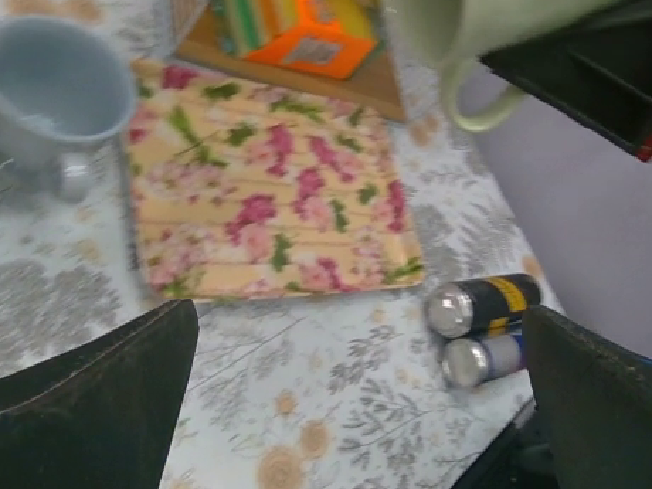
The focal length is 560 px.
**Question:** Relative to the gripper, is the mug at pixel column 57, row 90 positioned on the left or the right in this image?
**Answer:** Left

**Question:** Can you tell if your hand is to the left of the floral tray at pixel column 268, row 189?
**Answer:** No

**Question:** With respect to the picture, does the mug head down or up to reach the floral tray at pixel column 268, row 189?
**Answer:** Down

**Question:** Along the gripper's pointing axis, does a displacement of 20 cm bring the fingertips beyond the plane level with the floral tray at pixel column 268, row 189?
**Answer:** No

